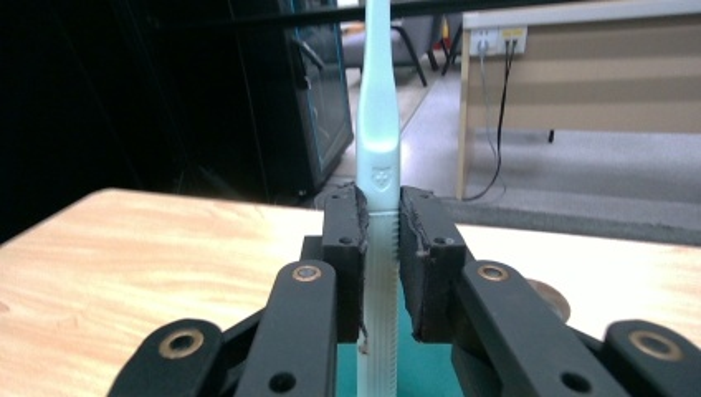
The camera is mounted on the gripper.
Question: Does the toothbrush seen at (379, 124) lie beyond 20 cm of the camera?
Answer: No.

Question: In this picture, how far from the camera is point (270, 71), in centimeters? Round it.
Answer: 128 cm, roughly.

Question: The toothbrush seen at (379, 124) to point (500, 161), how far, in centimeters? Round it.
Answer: Best guess: 184 cm.

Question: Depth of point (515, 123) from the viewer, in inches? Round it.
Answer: Maybe 50 in.

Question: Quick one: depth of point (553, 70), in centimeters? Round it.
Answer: Approximately 113 cm.

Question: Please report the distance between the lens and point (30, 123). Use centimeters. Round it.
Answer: 95 cm.

